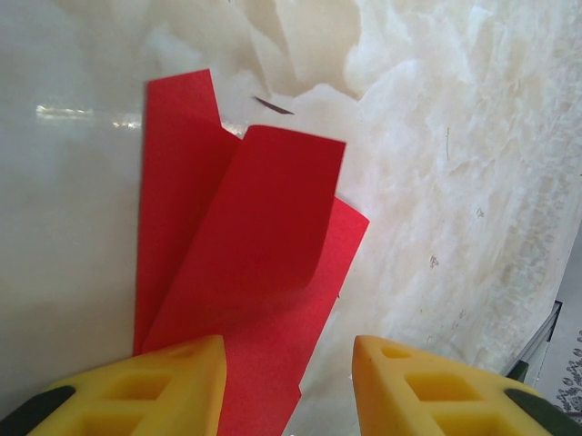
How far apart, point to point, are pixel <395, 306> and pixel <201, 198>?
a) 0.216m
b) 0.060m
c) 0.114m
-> c)
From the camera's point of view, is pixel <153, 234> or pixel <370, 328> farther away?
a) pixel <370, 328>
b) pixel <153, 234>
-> a)
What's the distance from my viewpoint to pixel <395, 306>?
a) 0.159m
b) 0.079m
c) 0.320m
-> a)
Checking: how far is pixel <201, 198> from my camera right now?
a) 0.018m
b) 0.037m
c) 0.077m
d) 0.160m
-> c)
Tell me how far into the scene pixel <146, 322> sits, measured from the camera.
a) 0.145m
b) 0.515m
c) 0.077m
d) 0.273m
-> c)
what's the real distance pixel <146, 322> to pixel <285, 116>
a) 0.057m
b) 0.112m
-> a)
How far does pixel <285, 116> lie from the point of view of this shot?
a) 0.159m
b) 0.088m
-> b)
